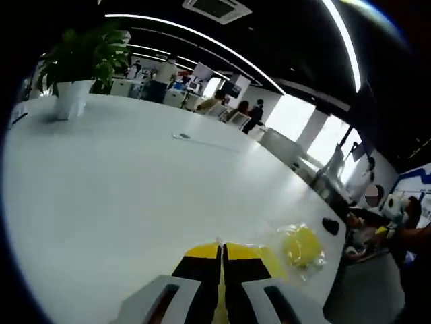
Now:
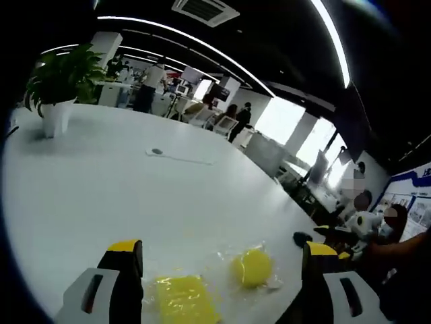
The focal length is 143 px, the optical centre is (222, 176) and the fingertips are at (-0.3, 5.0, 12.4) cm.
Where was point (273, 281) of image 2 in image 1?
[319, 259]
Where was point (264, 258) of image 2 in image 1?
[313, 235]
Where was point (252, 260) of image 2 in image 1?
[303, 237]
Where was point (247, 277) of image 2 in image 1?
[302, 252]
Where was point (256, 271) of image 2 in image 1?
[308, 246]
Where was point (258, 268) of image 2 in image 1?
[310, 244]
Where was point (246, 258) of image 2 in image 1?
[298, 235]
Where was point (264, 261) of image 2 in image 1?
[313, 237]
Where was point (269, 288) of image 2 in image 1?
[316, 266]
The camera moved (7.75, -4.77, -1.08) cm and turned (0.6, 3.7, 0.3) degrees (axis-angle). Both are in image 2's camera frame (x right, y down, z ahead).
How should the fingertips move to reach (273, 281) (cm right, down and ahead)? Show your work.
Match in image 1: (319, 259)
Lens distortion: too large to triangulate
Estimated depth ≈ 24.2 cm
Right of the camera ≈ 11.6 cm
Down from the camera ≈ 23.9 cm
From the fingertips = (right, down, depth) - fingertips = (11.6, 23.9, 24.2) - (-0.3, 5.0, 12.4) = (11.9, 18.9, 11.8) cm
Would the fingertips close on that exact spot? no
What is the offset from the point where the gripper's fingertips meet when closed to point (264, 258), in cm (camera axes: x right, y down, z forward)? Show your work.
Match in image 1: (313, 235)
Lens distortion: too large to triangulate
Estimated depth ≈ 24.5 cm
Right of the camera ≈ 8.5 cm
Down from the camera ≈ 16.5 cm
From the fingertips = (right, down, depth) - fingertips = (8.5, 16.5, 24.5) - (-0.3, 5.0, 12.4) = (8.8, 11.5, 12.1) cm
Would the fingertips close on that exact spot? no
